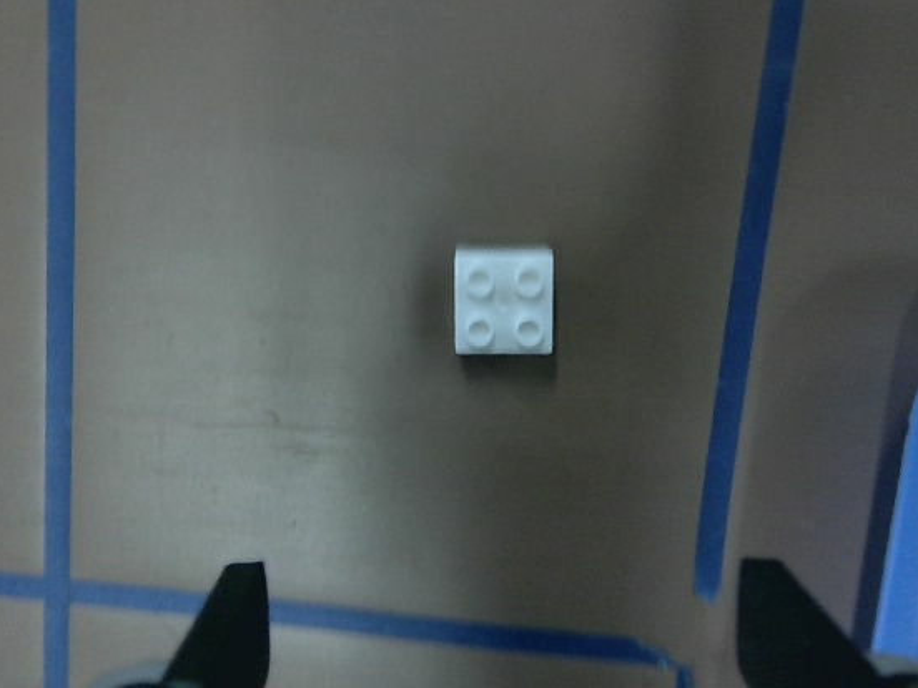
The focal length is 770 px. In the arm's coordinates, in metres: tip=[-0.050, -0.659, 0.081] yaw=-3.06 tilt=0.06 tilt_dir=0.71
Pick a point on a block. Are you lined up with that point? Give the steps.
Block: pixel (508, 303)
Spot straight below the gripper: (496, 411)
Gap right in the picture ≈ 0.004 m
Gap up in the picture ≈ 0.040 m
Picture right, in the arm's axes = (cos(yaw), sin(yaw)) = (cos(-3.06), sin(-3.06)) = (-0.997, -0.082)
Picture up, in the arm's axes = (-sin(yaw), cos(yaw)) = (0.082, -0.997)
Move = gap right × picture right + gap up × picture up = 0.004 × (-0.997, -0.082) + 0.040 × (0.082, -0.997) = (-0.001, -0.040) m
Goal = tip + move = (-0.050, -0.659) + (-0.001, -0.040) = (-0.051, -0.699) m
Length of the move = √((-0.001)² + (-0.040)²) = 0.040 m
Lined up (within 0.02 m)? 0.040 ≥ 0.02, so no
